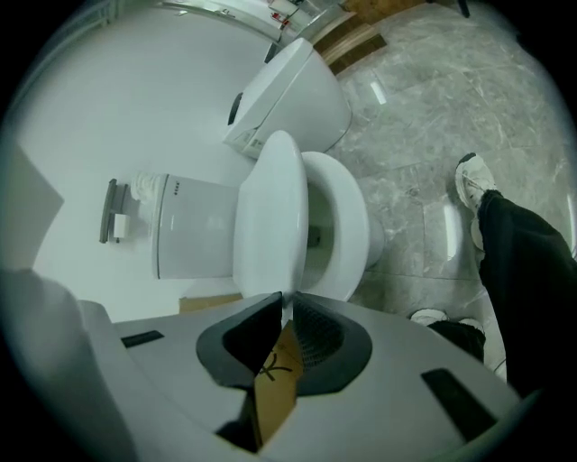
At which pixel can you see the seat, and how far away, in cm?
(351, 222), 16.4 cm

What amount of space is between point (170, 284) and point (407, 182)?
113.4 centimetres

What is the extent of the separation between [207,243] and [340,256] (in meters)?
0.436

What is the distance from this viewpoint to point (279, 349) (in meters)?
0.311

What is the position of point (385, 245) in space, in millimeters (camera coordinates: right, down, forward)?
(366, 68, 447)

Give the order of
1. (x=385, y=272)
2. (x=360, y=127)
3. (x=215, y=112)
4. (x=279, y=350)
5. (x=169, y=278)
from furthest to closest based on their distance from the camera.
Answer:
(x=215, y=112), (x=360, y=127), (x=385, y=272), (x=169, y=278), (x=279, y=350)

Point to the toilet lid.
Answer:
(270,212)

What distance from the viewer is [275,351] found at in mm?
303

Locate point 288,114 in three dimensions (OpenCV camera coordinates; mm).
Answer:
(-1, -470, 466)

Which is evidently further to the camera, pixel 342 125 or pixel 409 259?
pixel 342 125

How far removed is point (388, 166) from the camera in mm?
450

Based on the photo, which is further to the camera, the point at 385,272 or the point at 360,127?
the point at 360,127

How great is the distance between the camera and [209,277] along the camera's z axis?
0.436 metres

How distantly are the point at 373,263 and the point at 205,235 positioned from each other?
2.031 ft

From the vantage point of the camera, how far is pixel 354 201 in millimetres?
161

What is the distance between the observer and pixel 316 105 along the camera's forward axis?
447mm

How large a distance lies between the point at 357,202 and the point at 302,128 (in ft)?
1.904

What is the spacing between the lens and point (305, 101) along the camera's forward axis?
423mm

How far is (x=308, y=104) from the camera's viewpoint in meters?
0.437
